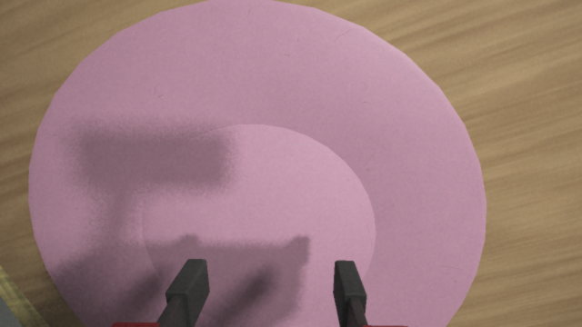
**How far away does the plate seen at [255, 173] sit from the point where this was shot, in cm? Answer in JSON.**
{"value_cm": 13.1}

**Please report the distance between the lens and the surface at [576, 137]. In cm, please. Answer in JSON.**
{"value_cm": 12.4}

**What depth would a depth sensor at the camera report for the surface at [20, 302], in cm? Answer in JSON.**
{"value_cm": 16.9}

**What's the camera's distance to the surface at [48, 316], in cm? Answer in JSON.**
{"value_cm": 17.2}

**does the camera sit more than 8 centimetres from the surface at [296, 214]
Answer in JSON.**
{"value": true}

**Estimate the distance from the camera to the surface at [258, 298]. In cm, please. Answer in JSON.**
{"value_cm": 15.6}

